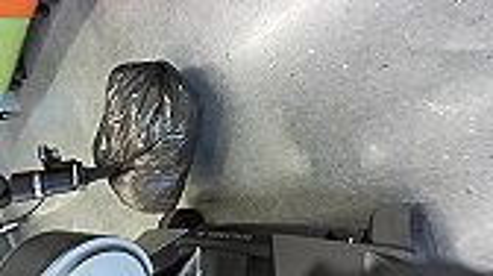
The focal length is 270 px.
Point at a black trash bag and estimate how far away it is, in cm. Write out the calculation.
Position in the image: (145, 142)
Endpoints: (135, 206), (156, 64)
Size in pixels = sqrt((156 - 135)**2 + (206 - 64)**2) = 144 px
True size ~ 33.3 cm
Depth = focal length * true size / size in pixels = 270 * 33.3 / 144 = 62.4 cm
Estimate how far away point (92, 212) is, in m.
1.34
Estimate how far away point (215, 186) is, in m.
0.75
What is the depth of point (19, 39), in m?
1.04
